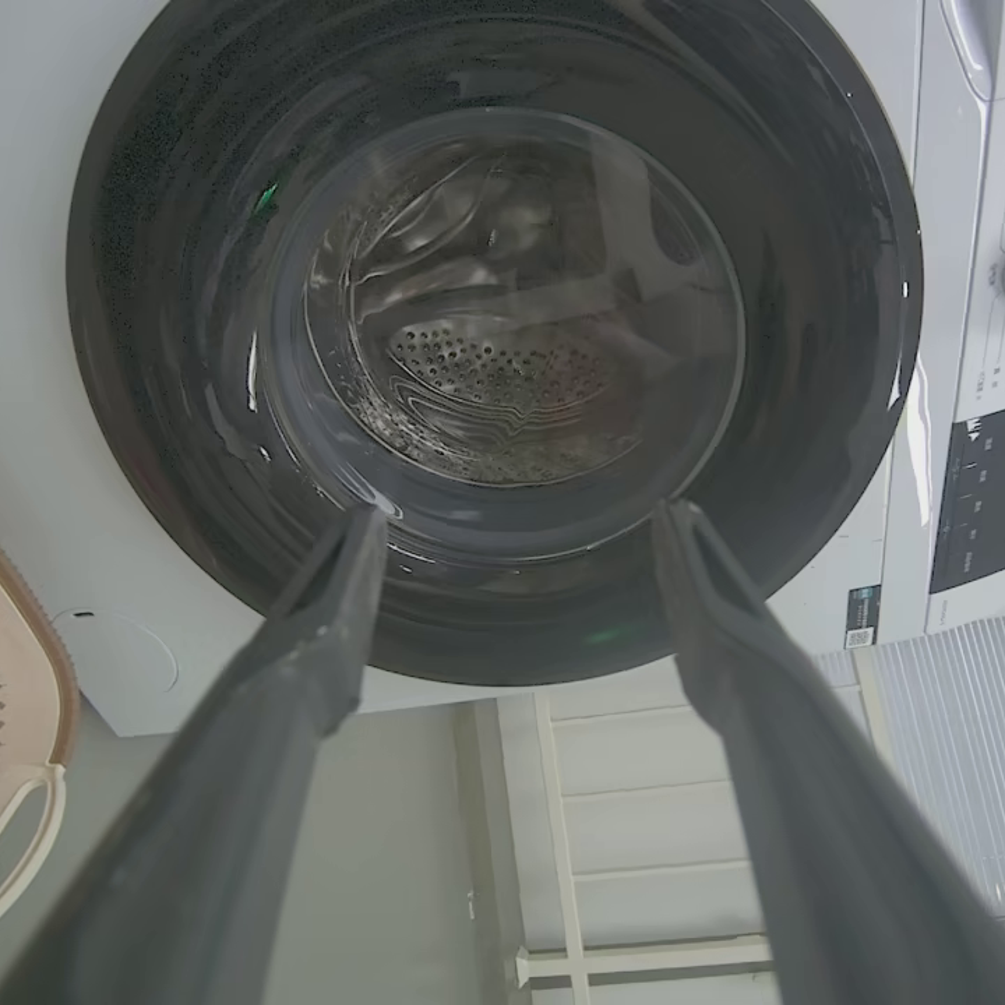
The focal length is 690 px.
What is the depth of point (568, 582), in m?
0.51
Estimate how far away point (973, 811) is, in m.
2.03
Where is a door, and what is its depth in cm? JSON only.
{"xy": [175, 351], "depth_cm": 41.4}
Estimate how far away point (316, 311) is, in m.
0.47
